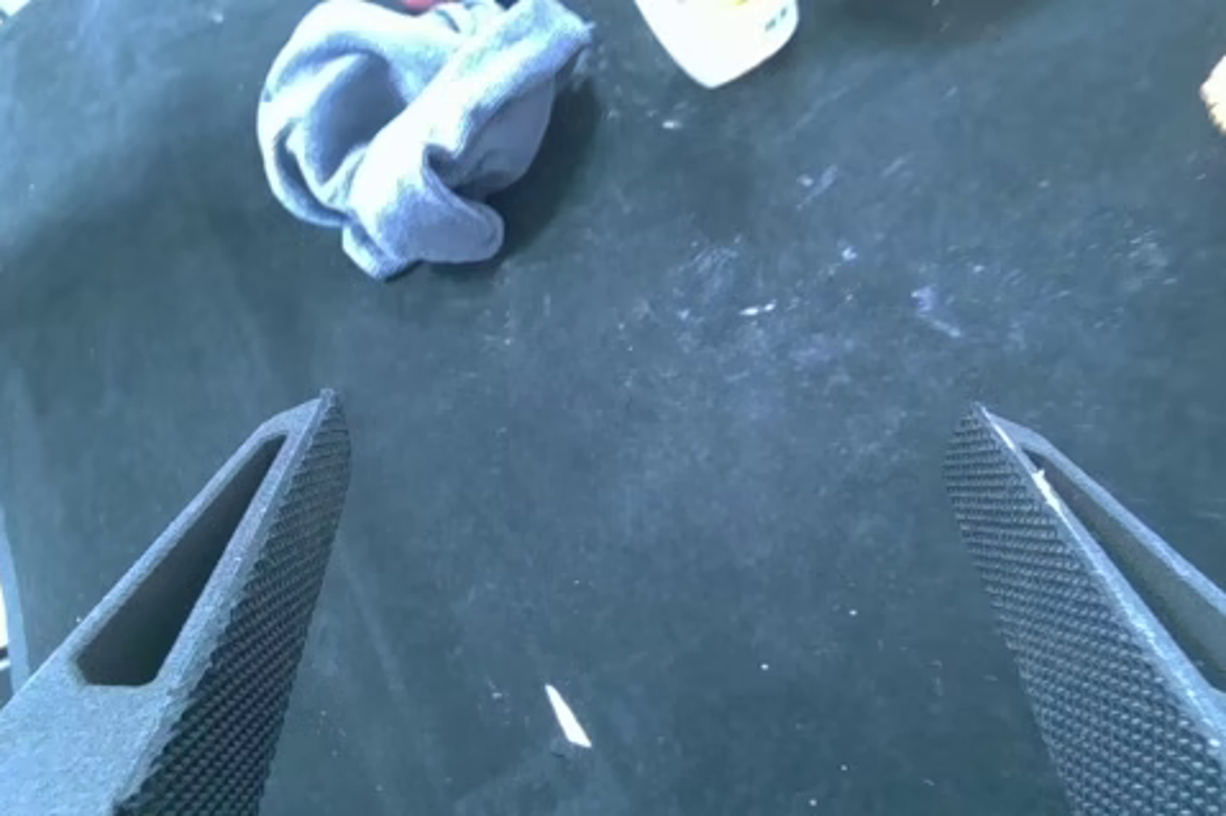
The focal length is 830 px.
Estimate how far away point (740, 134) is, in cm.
32.3
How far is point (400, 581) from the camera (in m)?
0.296
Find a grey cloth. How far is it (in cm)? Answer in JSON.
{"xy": [405, 98], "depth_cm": 32.8}
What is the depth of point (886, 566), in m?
0.238
